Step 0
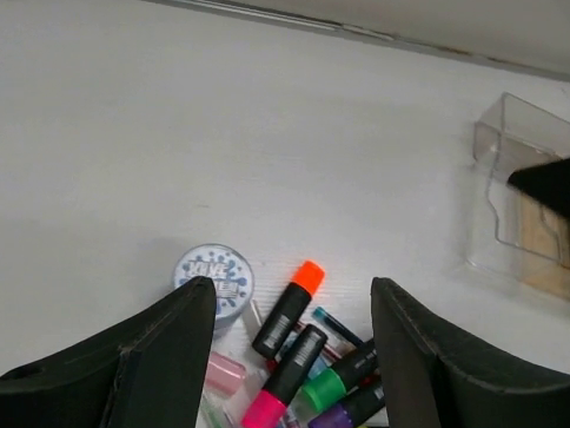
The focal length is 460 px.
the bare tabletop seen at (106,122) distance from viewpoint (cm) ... 47.5
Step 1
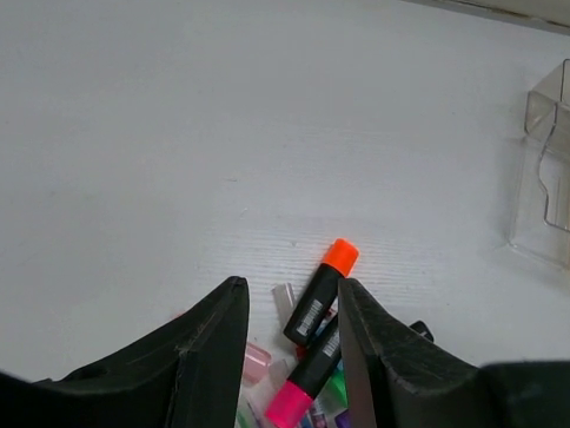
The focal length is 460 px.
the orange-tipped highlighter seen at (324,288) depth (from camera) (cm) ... 39.0
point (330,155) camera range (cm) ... 46.9
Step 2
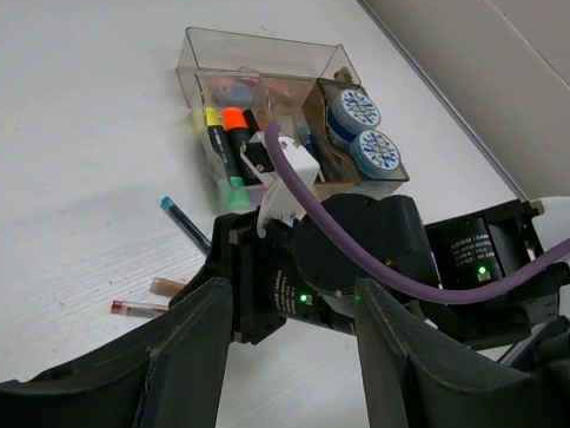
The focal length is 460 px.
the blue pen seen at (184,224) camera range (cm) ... 47.8
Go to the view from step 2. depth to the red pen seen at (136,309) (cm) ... 41.4
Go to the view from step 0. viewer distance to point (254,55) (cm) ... 57.4
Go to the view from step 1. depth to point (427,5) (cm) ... 59.4
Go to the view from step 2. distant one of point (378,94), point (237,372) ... point (378,94)
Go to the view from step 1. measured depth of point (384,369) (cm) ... 7.2
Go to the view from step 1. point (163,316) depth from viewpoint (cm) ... 37.2
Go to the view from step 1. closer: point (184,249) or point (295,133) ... point (184,249)
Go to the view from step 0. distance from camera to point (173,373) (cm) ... 10.5
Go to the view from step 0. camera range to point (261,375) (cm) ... 40.3
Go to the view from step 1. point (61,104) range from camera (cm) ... 42.2
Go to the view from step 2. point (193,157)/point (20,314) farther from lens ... point (193,157)
